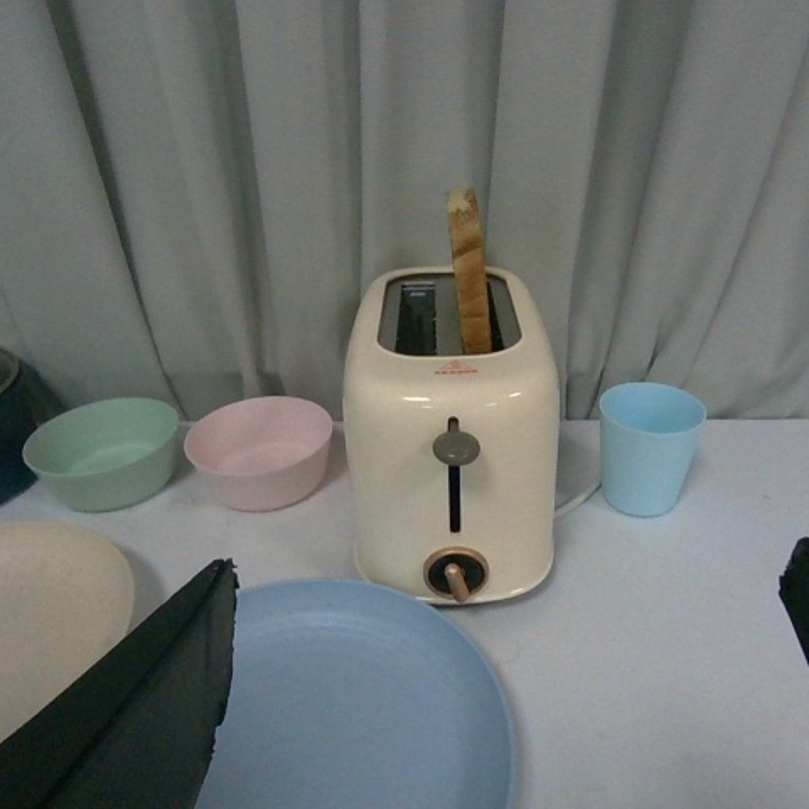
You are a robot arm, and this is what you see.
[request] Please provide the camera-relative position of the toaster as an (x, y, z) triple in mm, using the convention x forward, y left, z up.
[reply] (347, -12, -9)
